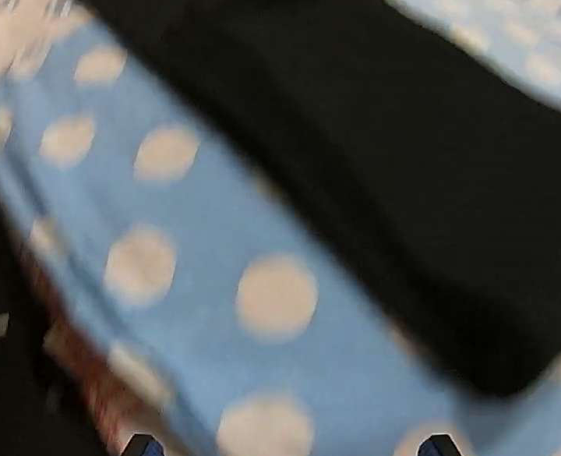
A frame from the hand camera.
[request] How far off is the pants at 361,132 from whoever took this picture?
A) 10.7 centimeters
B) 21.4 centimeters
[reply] B)
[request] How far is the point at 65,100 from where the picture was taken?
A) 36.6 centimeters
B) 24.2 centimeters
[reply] B)
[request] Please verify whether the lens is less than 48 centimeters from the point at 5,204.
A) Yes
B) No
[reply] A)
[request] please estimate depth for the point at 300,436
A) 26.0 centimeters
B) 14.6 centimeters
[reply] B)
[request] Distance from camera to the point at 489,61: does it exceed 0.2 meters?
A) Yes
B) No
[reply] A)
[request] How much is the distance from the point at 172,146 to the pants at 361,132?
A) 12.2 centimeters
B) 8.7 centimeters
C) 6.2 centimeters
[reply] B)
